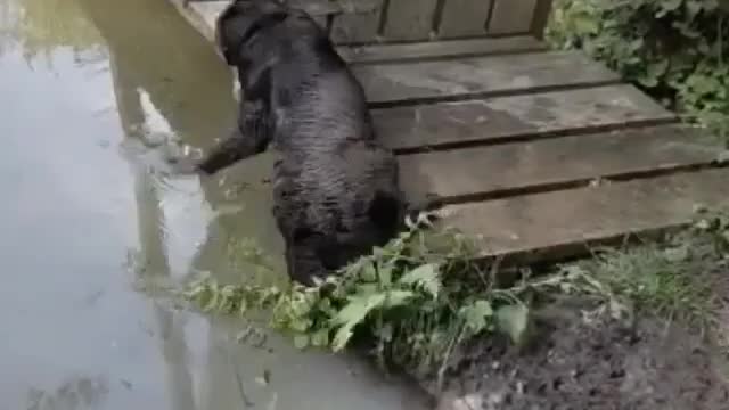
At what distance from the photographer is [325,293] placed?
3.55m

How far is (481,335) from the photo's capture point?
11.2 feet

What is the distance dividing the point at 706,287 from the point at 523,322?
637 millimetres

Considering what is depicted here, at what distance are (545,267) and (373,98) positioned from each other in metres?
1.06

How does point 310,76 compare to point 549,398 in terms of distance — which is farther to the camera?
point 310,76

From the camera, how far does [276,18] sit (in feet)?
14.0

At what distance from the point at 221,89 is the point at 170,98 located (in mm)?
227

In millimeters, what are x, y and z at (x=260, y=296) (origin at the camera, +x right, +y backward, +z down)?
(-316, -3730, 278)

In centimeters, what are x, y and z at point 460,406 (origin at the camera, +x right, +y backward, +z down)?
(25, -325, 53)

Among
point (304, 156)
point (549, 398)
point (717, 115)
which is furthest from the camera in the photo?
point (717, 115)

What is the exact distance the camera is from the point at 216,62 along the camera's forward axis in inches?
212

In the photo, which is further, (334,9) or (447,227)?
(334,9)

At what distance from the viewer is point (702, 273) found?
369cm

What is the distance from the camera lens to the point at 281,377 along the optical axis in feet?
11.6

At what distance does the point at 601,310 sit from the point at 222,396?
111 cm

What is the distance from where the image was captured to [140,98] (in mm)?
5016

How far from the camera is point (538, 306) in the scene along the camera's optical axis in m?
3.57

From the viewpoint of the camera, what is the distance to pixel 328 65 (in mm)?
4113

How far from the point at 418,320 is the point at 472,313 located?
16 centimetres

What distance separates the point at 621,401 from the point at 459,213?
33.8 inches

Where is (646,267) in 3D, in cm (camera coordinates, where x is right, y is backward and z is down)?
(84, -366, 18)

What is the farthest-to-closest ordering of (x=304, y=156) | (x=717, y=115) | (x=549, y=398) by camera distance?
(x=717, y=115), (x=304, y=156), (x=549, y=398)
